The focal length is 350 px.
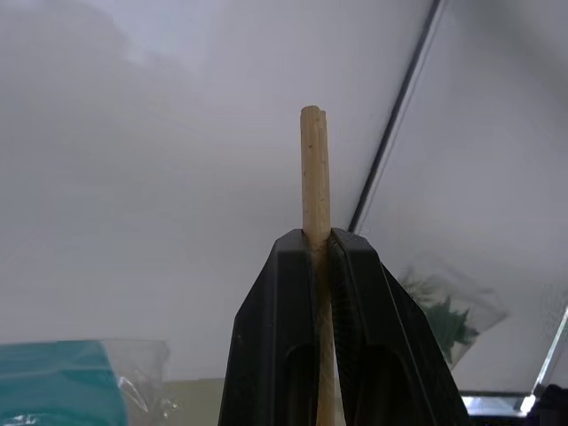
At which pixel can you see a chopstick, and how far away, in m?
(314,169), 0.102 m

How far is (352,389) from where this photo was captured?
0.216 feet

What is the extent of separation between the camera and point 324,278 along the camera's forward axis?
0.09 m

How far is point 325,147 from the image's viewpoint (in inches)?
3.95

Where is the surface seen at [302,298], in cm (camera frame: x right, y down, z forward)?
(0.3, 1.6, 6.6)

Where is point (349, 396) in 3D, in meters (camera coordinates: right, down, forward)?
(0.013, 0.035, 0.067)

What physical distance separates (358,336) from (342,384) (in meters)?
0.01

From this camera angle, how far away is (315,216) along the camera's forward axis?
9.8 cm

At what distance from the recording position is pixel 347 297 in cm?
7.0

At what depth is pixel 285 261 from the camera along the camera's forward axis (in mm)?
74

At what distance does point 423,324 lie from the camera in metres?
0.06

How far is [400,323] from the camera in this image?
63 millimetres

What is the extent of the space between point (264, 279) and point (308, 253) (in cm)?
1.3
